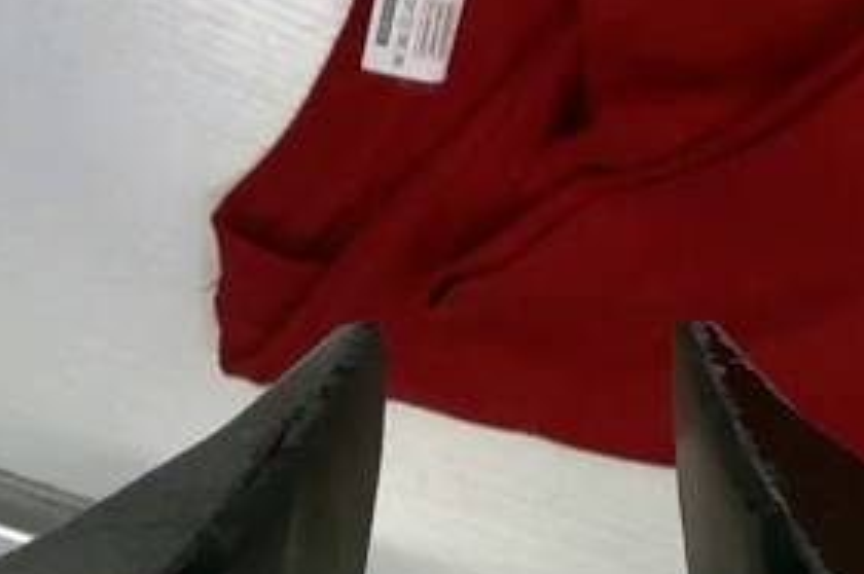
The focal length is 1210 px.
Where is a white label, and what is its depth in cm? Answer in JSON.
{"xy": [415, 20], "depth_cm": 26.7}
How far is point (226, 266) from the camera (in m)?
0.288
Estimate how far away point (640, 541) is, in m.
0.325
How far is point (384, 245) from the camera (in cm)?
28.4
